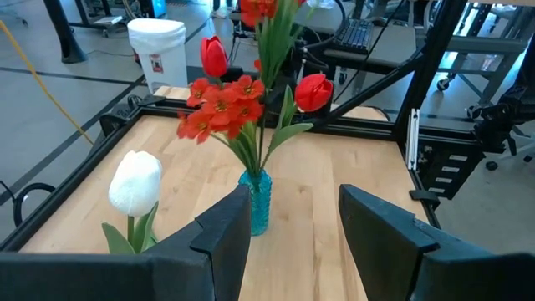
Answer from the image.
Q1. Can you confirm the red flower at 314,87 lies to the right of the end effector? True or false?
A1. true

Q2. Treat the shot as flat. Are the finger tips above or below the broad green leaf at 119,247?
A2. In the shot, the finger tips are above the broad green leaf at 119,247.

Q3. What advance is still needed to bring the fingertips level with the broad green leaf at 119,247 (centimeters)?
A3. Counting only the direction the gripper points, the broad green leaf at 119,247 is ahead of the jaw tips by 5.8 cm.

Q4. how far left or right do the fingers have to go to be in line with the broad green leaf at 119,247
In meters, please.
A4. To line the gripper up with the broad green leaf at 119,247, it needs to move 0.115 m to the left.

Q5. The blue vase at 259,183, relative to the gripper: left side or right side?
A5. From the hand's current position, the blue vase at 259,183 is to the left.

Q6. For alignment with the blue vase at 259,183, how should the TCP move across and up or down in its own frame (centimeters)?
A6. In the gripper frame, pointing the fingers straight at the blue vase at 259,183 calls for a shift of 2.7 cm to the left and 13.8 cm down.

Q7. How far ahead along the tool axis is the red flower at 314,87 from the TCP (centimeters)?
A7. The approach depth from the fingertips to the red flower at 314,87 is about 19.1 cm.

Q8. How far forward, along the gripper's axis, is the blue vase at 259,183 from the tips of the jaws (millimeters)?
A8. Ignoring sideways offset, the blue vase at 259,183 is ahead of the fingertips along the gripper's pointing direction by 293 mm.

